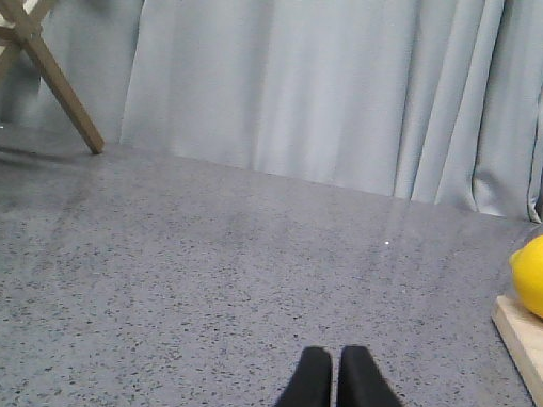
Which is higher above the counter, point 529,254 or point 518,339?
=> point 529,254
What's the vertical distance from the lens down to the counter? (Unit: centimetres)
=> about 17.2 centimeters
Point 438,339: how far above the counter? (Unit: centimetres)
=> about 0.0 centimeters
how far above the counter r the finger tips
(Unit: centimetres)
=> about 10.3 centimeters
